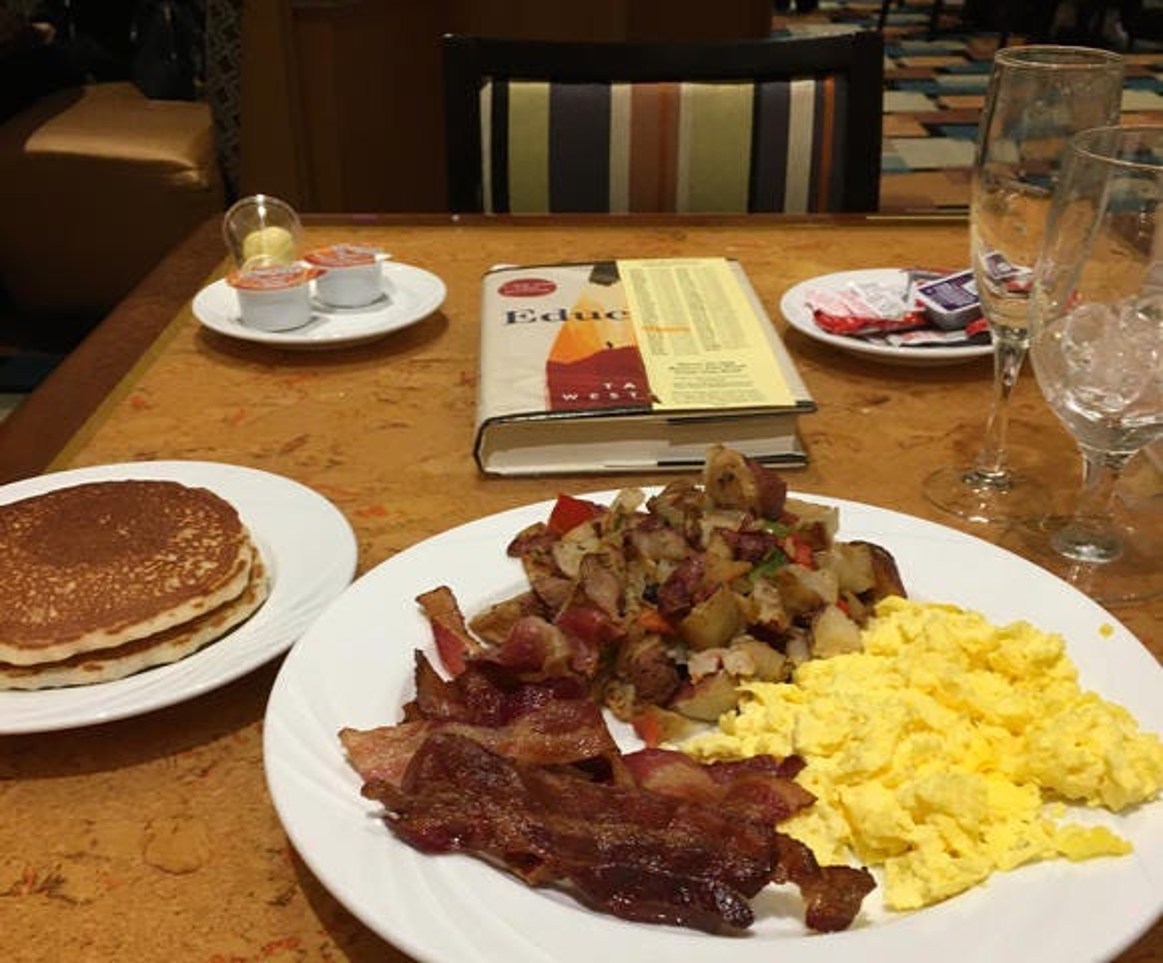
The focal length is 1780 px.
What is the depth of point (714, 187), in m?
1.258
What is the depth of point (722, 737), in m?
0.659
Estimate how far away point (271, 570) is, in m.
0.740
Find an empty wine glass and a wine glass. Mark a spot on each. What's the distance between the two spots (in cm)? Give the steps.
Empty wine glass: pixel (1105, 348), depth ≈ 73.9 cm
Wine glass: pixel (1015, 235), depth ≈ 79.8 cm
Difference across the image ≈ 6.0 cm
Depth difference = 79.8 - 73.9 = 5.9 cm
Straight-line distance = √(difference across the image² + depth difference²) = √(6.0² + 5.9²) = 8.4 cm
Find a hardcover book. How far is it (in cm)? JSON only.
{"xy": [632, 370], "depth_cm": 84.9}
